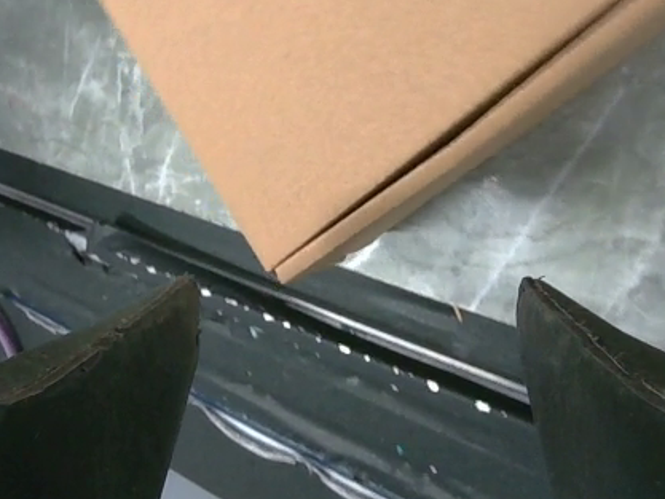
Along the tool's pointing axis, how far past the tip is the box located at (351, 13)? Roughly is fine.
About 5 cm.
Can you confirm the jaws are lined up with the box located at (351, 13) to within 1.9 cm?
Nope
